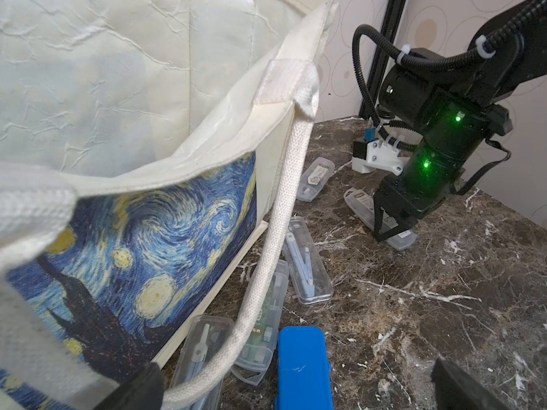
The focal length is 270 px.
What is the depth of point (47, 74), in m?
0.198
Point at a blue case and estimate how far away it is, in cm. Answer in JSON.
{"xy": [304, 401], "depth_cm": 24.9}
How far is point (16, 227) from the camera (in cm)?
6.8
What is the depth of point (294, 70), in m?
0.172
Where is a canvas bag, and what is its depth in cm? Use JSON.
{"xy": [6, 220], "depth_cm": 6.5}
